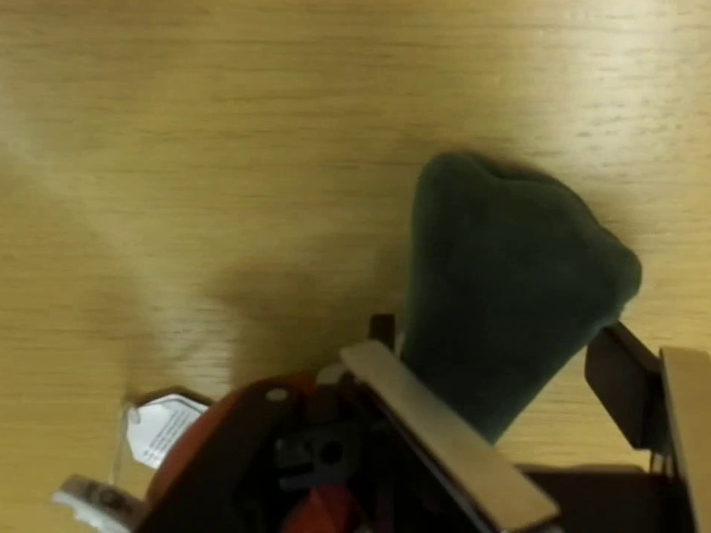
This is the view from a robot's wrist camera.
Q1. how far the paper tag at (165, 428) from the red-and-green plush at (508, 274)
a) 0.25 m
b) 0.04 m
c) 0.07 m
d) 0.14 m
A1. d)

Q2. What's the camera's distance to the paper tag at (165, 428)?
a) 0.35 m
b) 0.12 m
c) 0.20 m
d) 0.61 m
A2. c)

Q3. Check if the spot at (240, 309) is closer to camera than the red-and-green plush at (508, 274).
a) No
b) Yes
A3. a)

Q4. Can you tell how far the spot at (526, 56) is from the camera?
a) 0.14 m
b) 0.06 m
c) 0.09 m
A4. a)

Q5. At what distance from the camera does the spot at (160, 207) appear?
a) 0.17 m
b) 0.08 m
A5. a)

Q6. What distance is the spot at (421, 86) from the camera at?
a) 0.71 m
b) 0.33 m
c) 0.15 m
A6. c)

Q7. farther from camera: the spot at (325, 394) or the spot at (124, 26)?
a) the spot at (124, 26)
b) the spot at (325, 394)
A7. a)

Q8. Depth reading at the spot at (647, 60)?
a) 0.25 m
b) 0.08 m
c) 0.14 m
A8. c)

